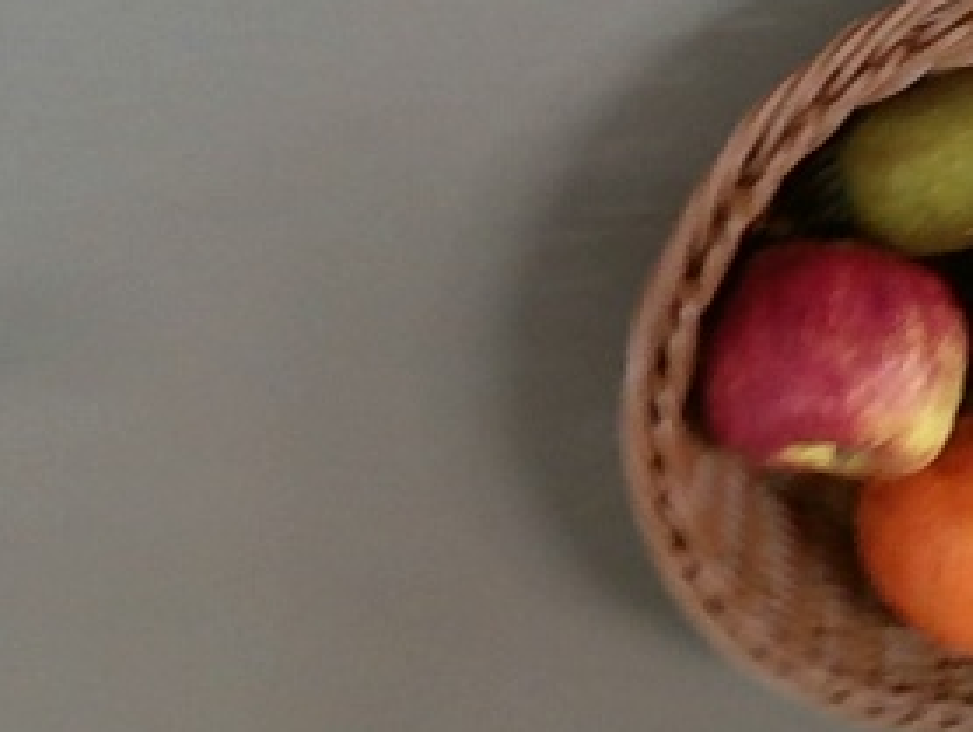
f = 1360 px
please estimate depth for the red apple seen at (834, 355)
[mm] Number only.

358

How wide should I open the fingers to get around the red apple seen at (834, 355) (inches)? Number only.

2.7

